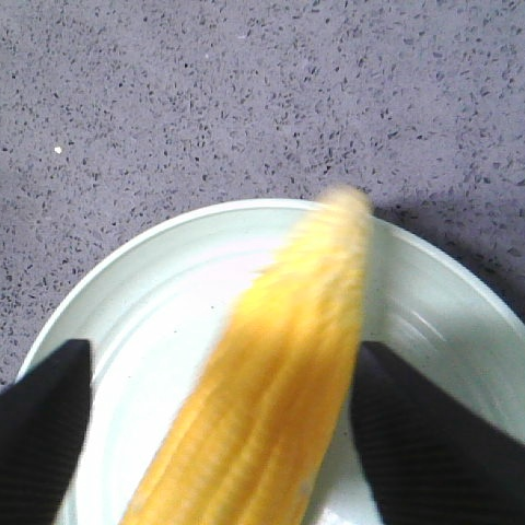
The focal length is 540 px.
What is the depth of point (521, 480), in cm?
7.0
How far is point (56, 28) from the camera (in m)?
0.292
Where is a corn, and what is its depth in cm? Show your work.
Position in the image: (237, 462)
Edges: (217, 345), (339, 411)
Span in pixels = sqrt((339 - 217)**2 + (411 - 345)**2) = 139 px
Physical span ~ 4.1 cm
Depth = focal length * physical span / span in pixels = 540 * 4.1 / 139 = 15.9 cm
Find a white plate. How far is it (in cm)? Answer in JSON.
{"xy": [152, 305], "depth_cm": 21.3}
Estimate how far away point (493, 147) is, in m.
0.195
